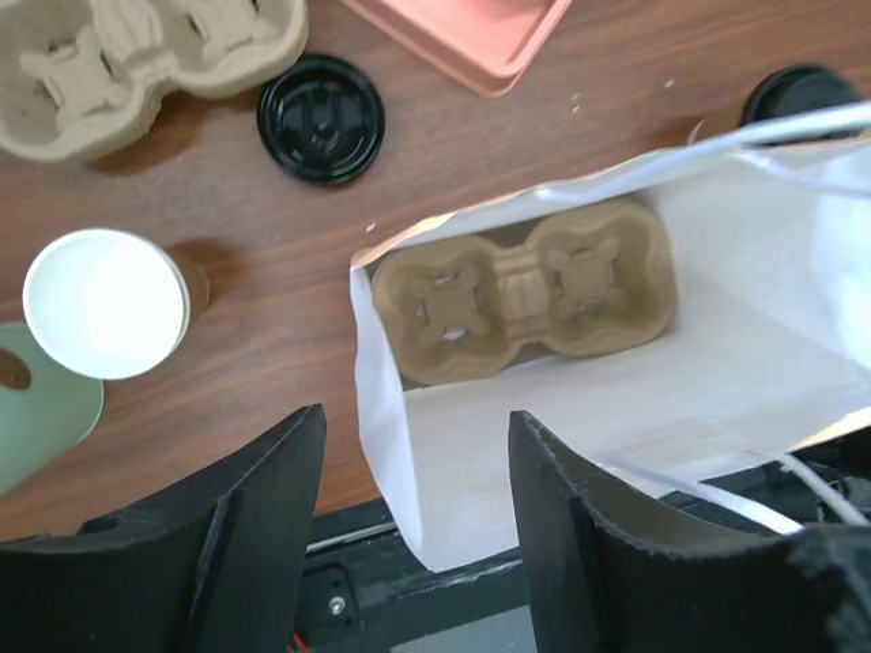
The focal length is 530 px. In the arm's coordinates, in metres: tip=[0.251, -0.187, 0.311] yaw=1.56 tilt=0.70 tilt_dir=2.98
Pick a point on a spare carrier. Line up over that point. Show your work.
Spare carrier: pixel (150, 61)
Where the gripper would land: (382, 308)
Error right in the image ≈ -0.146 m
Error up in the image ≈ 0.162 m
Image right, in the arm's axes = (cos(yaw), sin(yaw)) = (cos(1.56), sin(1.56)) = (0.011, 1.000)
Image up, in the arm's axes = (-sin(yaw), cos(yaw)) = (-1.000, 0.011)
Move = error right × image right + error up × image up = -0.146 × (0.011, 1.000) + 0.162 × (-1.000, 0.011) = (-0.164, -0.144) m
Goal = tip + move = (0.251, -0.187) + (-0.164, -0.144) = (0.087, -0.331) m
Distance to move = √((-0.164)² + (-0.144)²) = 0.218 m
Lined up already (within 0.02 m)? 0.218 ≥ 0.02, so no
